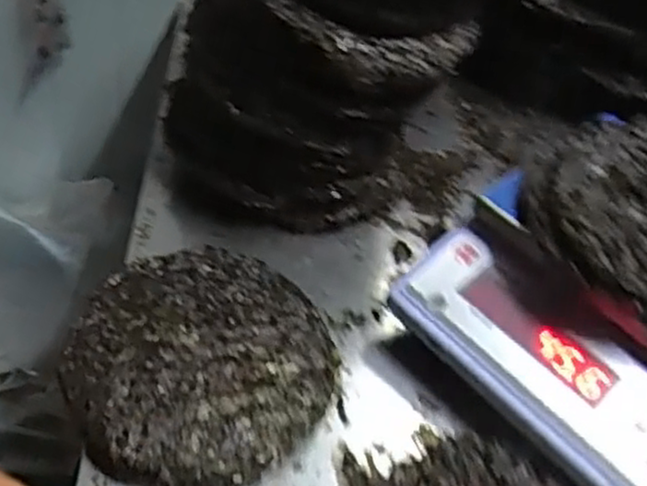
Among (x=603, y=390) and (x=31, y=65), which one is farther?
(x=31, y=65)

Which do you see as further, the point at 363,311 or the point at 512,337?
the point at 363,311

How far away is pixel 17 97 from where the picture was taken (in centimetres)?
106.2

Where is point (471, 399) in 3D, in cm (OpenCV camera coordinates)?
(11.6, 12.2, 59.8)

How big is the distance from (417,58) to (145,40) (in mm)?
600

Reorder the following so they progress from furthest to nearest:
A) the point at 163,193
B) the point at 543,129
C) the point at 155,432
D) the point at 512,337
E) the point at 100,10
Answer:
1. the point at 100,10
2. the point at 543,129
3. the point at 163,193
4. the point at 512,337
5. the point at 155,432

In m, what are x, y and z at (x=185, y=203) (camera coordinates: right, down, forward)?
(-0.136, -0.039, 0.716)

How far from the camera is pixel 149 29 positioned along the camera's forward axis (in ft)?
3.454

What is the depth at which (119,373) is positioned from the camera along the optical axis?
1.800 feet

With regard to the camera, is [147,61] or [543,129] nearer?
[543,129]

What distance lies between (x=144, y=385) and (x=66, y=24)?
69.2cm

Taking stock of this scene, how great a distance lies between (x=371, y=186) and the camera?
717 millimetres

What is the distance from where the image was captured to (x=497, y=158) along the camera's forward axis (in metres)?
0.831

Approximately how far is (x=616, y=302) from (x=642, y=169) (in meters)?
0.145

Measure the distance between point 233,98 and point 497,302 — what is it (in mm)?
278

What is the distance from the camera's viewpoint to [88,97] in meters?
1.109

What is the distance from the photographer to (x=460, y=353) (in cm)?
57.2

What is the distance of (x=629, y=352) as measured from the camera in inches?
21.76

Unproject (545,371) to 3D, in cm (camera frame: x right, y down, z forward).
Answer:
(16.4, 9.4, 56.6)

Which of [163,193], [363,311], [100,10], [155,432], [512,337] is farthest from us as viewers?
[100,10]

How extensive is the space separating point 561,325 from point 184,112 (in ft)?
1.227

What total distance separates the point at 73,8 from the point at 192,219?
489 millimetres

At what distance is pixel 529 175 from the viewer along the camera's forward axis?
613 millimetres
